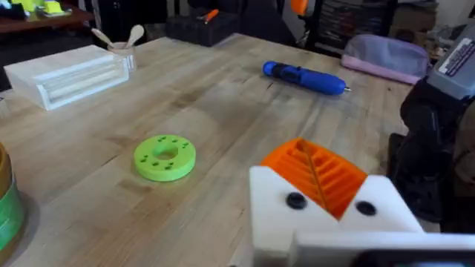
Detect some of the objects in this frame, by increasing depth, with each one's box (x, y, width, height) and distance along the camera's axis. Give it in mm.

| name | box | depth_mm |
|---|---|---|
| lime green ring | [134, 135, 62, 47] | 403 |
| white box | [4, 45, 125, 66] | 501 |
| small wooden spoon | [91, 28, 23, 19] | 580 |
| small beige cup | [108, 42, 29, 31] | 619 |
| small wooden spoon | [125, 24, 20, 25] | 622 |
| blue electric screwdriver | [263, 62, 87, 33] | 635 |
| black box | [165, 10, 74, 37] | 836 |

